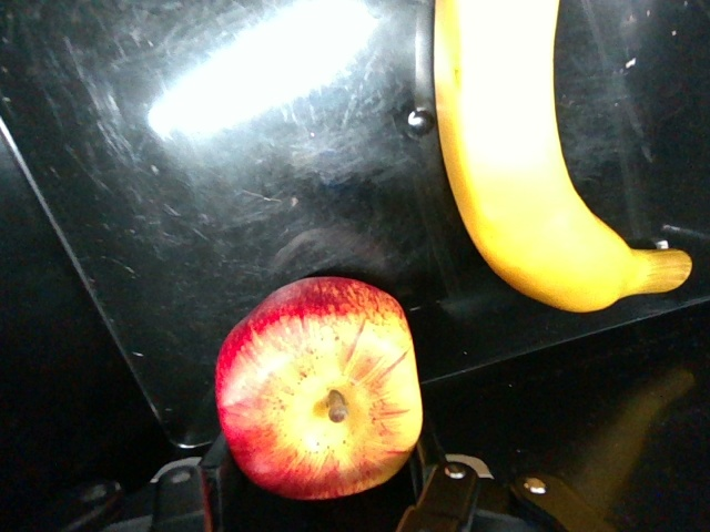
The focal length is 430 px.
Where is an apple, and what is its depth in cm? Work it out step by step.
Position in the image: (316, 387)
Edges: (300, 279), (333, 497)
Apparent size = sqrt((333 - 300)**2 + (497 - 279)**2) = 220 px
True size ~ 6.8 cm
Depth = focal length * true size / apparent size = 430 * 6.8 / 220 = 13.3 cm
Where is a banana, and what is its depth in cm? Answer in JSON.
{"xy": [530, 226], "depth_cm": 14.5}
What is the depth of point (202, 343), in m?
0.188
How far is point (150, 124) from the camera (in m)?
0.160
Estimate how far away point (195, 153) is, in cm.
16.4
